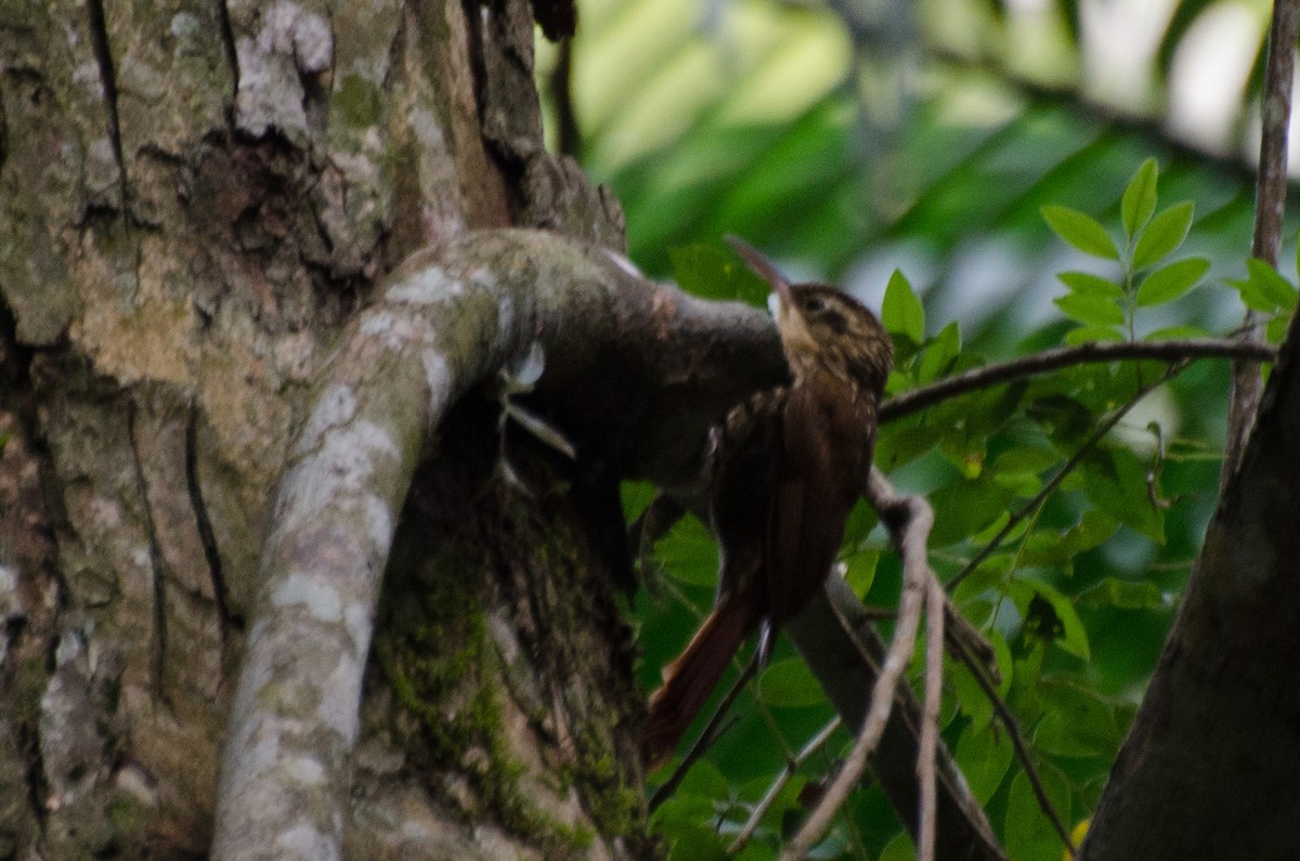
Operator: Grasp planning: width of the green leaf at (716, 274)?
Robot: roughly 1.6 cm
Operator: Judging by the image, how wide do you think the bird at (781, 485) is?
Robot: roughly 6.0 cm
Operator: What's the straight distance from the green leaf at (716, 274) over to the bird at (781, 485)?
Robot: roughly 17.4 cm
